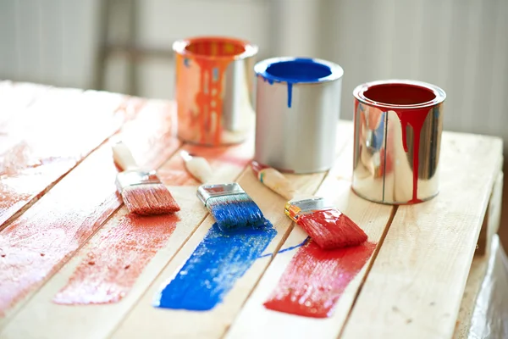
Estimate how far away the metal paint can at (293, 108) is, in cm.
172.0
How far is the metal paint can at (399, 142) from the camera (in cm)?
163.8
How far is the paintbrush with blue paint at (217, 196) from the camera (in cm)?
160.7
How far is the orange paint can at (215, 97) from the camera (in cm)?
180.5
